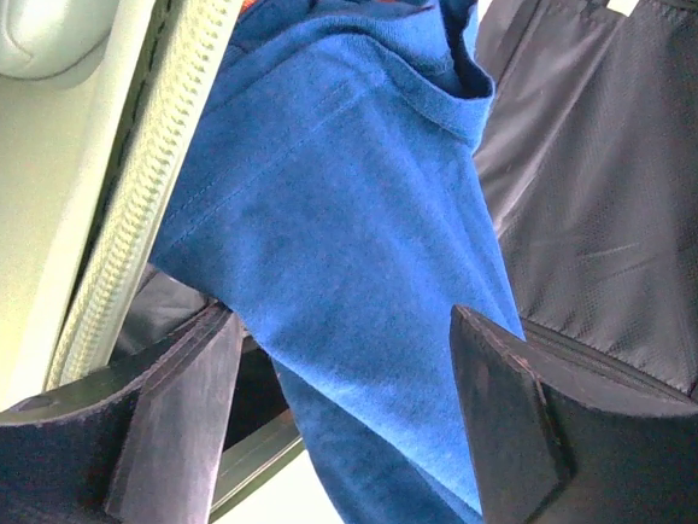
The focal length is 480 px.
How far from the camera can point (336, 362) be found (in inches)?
5.67

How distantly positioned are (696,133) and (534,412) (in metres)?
0.439

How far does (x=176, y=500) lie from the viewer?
0.093m

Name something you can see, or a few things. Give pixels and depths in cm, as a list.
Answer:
- hanging blue cloth (342, 231): 15.7 cm

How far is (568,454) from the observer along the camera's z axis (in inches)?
2.66

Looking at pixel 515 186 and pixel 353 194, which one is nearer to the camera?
pixel 353 194

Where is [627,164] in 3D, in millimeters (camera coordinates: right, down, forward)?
(253, -88, 422)

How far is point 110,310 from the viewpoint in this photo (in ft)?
0.288

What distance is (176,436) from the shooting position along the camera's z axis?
0.303ft

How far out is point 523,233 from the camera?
1.515 feet

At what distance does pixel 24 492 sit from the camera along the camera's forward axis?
55mm

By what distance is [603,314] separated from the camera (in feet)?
1.490

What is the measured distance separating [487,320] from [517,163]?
0.327 metres

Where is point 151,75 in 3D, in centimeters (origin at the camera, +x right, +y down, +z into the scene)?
(-3.2, -3.0, 7.6)

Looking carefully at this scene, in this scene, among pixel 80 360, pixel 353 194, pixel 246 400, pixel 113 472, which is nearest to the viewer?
pixel 113 472

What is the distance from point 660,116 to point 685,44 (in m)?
0.060

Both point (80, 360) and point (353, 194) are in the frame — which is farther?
point (353, 194)

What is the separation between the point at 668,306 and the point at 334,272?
415mm
